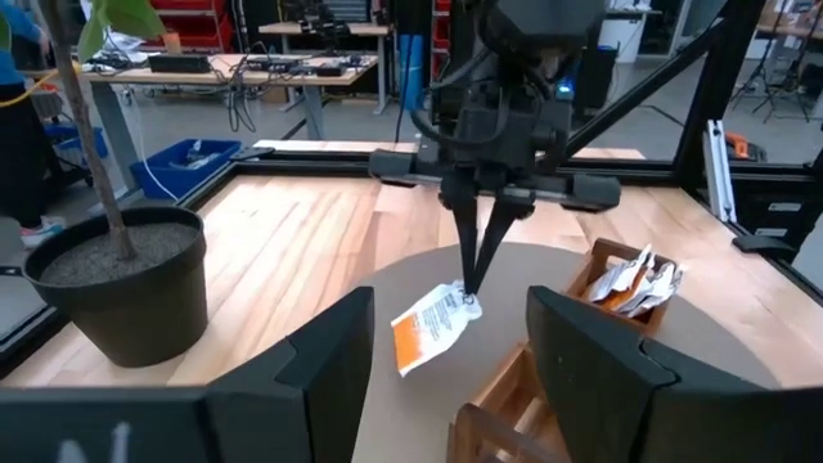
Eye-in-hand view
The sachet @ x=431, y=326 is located twenty-two centimetres from the end effector's fingertips.
